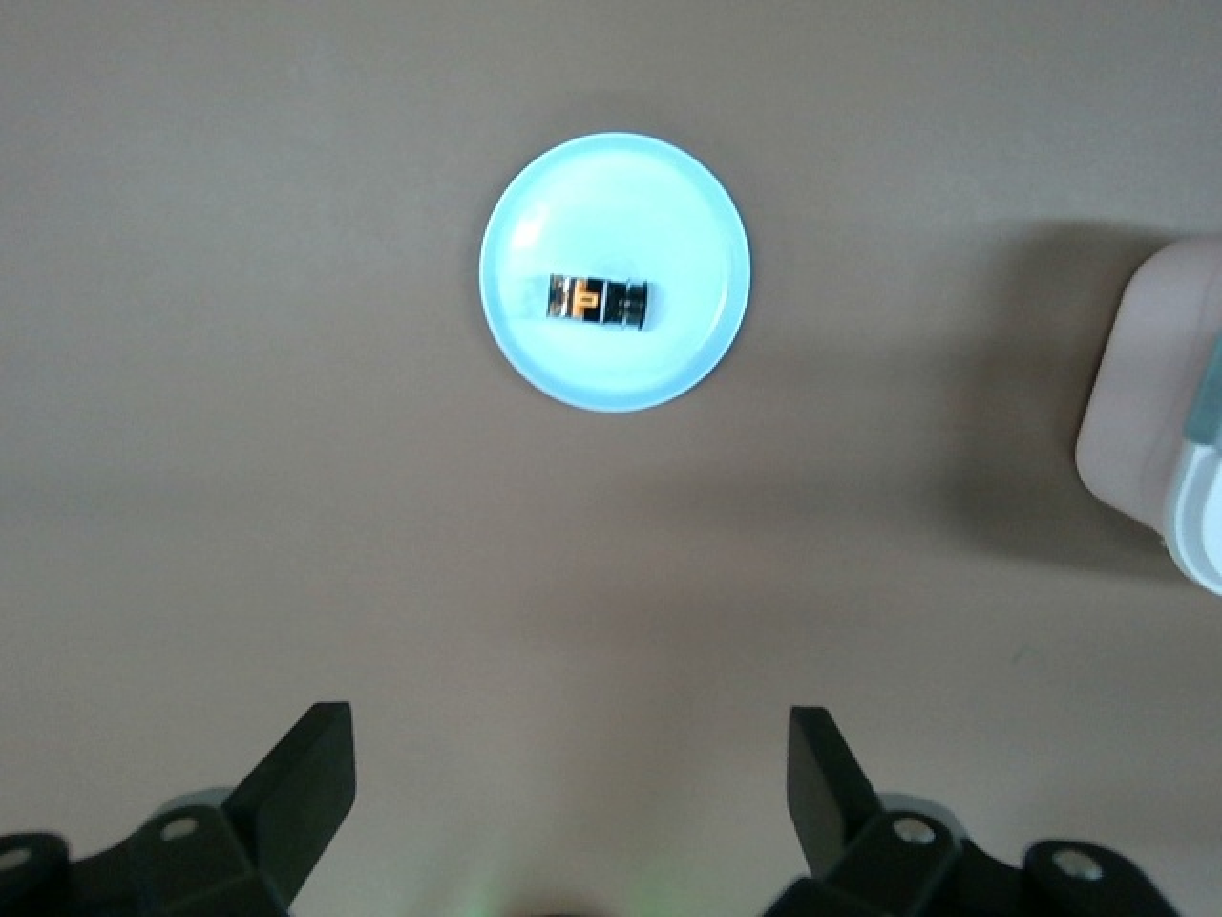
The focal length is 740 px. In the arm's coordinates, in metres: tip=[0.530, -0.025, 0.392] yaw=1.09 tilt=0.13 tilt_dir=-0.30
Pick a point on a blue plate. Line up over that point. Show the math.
Blue plate: at (613, 205)
Going straight down, the gripper lands at: (590, 434)
Gap right in the image ≈ 0.021 m
Gap up in the image ≈ 0.162 m
Image right, in the arm's axes = (cos(yaw), sin(yaw)) = (cos(1.09), sin(1.09)) = (0.462, 0.887)
Image up, in the arm's axes = (-sin(yaw), cos(yaw)) = (-0.887, 0.462)
Move = gap right × image right + gap up × image up = 0.021 × (0.462, 0.887) + 0.162 × (-0.887, 0.462) = (-0.134, 0.093) m
Goal = tip + move = (0.530, -0.025) + (-0.134, 0.093) = (0.396, 0.068) m
Distance to move = √((-0.134)² + 0.093²) = 0.163 m
Lined up before the move (within 0.02 m)? 0.163 ≥ 0.02, so no
